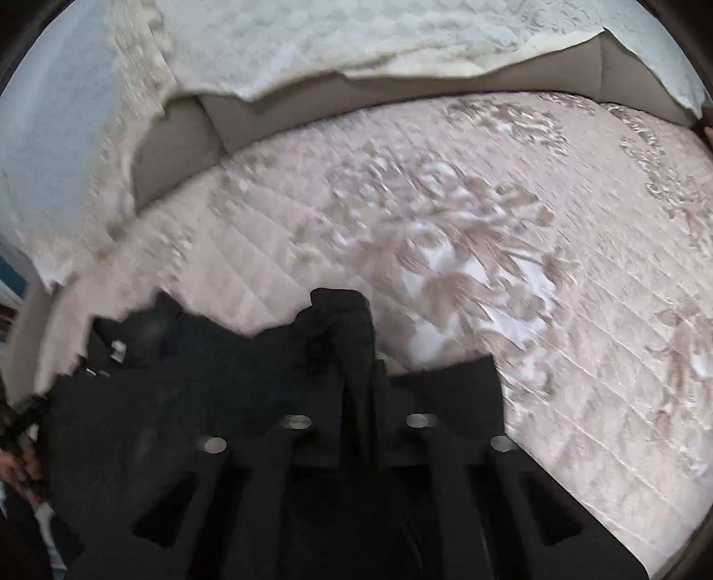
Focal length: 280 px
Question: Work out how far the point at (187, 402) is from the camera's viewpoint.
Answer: 158 millimeters

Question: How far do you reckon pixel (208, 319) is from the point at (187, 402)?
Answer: 74 millimeters

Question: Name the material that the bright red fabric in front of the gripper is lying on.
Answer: The fabric is black, not red; it lies on a quilted cover.

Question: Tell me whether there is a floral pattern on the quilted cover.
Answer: Yes, the quilted cover has a floral pattern.

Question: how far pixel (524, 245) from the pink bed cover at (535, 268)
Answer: 19 millimeters

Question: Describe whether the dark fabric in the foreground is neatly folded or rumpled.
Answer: rumpled

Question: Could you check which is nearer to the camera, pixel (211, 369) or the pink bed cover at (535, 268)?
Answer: the pink bed cover at (535, 268)

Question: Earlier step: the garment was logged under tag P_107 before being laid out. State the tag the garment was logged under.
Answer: P_107

